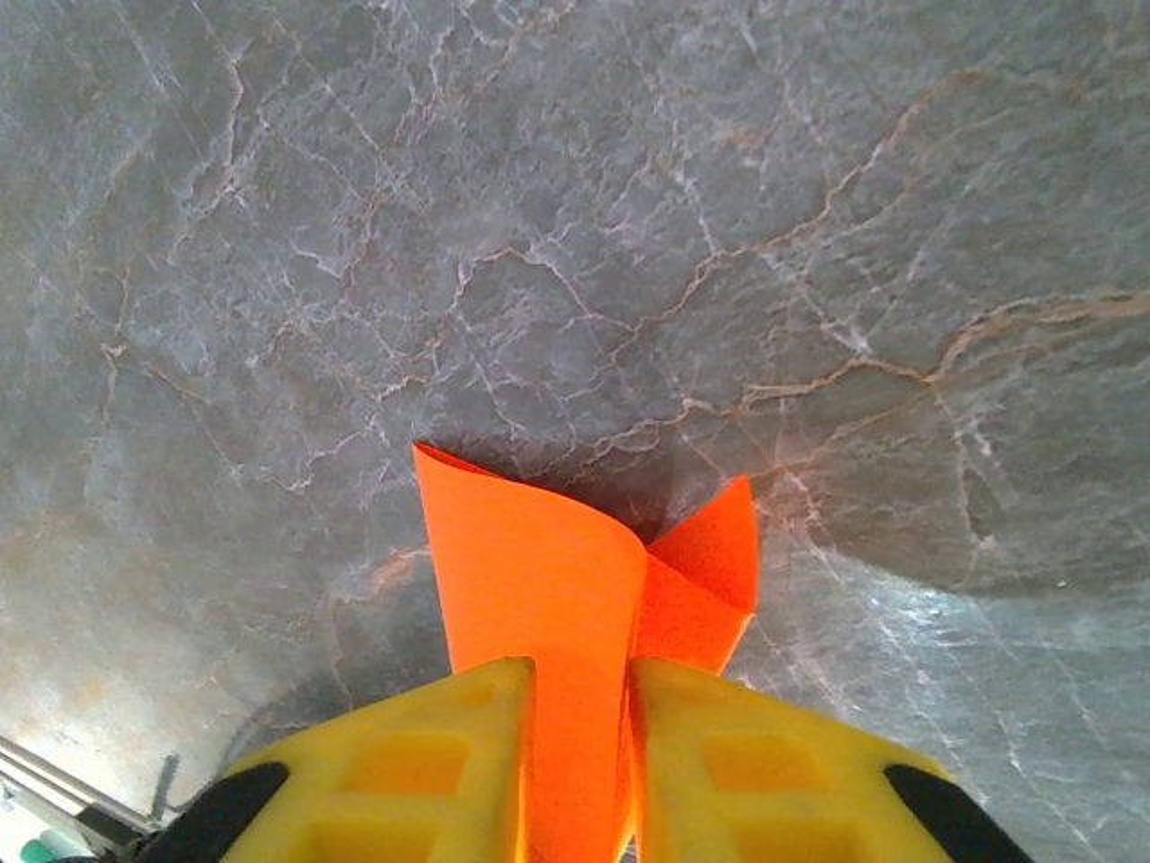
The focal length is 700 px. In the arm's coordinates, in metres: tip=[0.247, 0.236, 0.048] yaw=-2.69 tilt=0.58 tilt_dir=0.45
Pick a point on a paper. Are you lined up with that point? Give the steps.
Paper: at (539, 558)
Going straight down, the gripper lands at: (684, 571)
Offset right in the picture ≈ -0.026 m
Offset up in the picture ≈ -0.006 m
Picture right, in the arm's axes = (cos(yaw), sin(yaw)) = (cos(-2.69), sin(-2.69)) = (-0.900, -0.436)
Picture up, in the arm's axes = (-sin(yaw), cos(yaw)) = (0.436, -0.900)
Move = offset right × picture right + offset up × picture up = -0.026 × (-0.900, -0.436) + (-0.006) × (0.436, -0.900) = (0.021, 0.017) m
Goal = tip + move = (0.247, 0.236) + (0.021, 0.017) = (0.268, 0.253) m
Distance to move = √(0.021² + 0.017²) = 0.027 m
Lined up (within 0.02 m)? 0.027 ≥ 0.02, so no
